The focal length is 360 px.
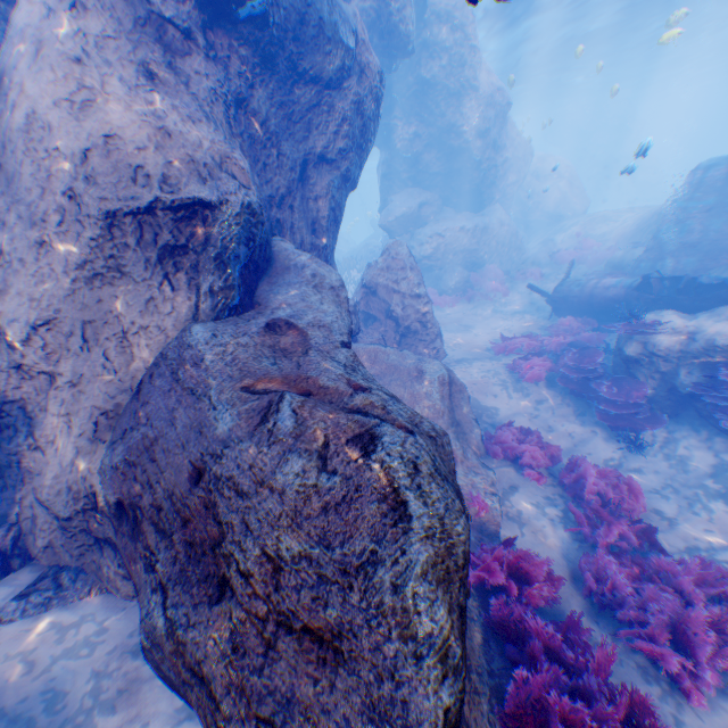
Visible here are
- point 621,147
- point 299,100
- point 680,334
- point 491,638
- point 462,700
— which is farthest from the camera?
point 621,147

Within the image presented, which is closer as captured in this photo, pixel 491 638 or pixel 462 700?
pixel 462 700

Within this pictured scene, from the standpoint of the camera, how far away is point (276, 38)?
6.34m

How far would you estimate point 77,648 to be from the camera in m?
3.62

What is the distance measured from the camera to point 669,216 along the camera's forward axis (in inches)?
521

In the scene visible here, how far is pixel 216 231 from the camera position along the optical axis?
4.59 m

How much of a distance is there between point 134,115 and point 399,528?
5549 millimetres

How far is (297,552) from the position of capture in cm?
240

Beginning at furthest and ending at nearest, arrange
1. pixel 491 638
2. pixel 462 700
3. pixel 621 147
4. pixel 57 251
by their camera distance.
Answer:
pixel 621 147
pixel 57 251
pixel 491 638
pixel 462 700

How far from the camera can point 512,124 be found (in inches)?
850

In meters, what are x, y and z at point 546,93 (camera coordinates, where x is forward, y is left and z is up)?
(37.38, -18.75, 27.74)

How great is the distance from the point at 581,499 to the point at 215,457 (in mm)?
6752

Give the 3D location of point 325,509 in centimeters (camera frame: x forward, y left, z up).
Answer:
(248, 26, -99)

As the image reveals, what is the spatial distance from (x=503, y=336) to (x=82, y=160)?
12602 mm

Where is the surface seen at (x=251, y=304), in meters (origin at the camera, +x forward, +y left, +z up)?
(5.54, 1.70, 0.91)

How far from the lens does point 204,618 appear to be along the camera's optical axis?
2.45 m

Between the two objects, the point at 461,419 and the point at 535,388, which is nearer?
the point at 461,419

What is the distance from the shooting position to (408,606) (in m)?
2.05

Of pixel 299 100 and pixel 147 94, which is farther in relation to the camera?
pixel 299 100

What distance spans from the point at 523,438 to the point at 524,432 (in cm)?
20

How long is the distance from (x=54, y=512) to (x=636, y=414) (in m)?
11.1

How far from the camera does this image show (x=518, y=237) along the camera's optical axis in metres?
21.6

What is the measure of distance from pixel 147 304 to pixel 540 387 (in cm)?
1002
